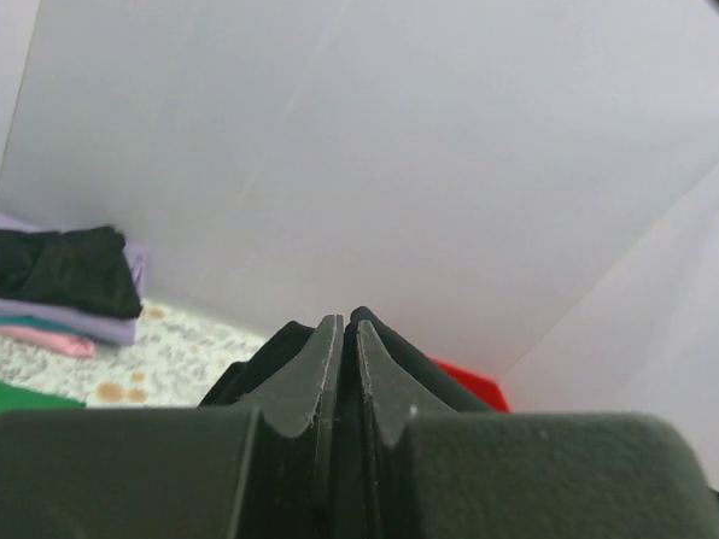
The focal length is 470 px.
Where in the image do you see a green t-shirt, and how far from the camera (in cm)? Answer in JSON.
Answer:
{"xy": [17, 396], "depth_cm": 62.8}

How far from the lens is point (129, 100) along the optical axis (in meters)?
0.758

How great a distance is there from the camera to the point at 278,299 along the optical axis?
1020mm

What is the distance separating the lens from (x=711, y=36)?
870mm

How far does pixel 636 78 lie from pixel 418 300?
0.612 m

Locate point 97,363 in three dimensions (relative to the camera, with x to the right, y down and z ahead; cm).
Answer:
(-42.4, 15.2, 75.0)

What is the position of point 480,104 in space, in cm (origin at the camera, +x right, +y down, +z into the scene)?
(22.2, -30.2, 86.8)

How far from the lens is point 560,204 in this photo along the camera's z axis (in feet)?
3.319

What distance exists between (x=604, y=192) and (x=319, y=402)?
108.2 cm

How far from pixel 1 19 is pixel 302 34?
402mm

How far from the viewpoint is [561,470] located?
31mm

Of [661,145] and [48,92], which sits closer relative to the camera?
[48,92]

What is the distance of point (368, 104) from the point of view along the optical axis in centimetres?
83.2

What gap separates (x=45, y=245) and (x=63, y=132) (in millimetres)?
192

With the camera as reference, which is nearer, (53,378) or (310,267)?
(53,378)

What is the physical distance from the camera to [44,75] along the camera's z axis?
718 millimetres

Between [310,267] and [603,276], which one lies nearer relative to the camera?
[310,267]

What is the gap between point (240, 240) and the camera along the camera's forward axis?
36.55 inches
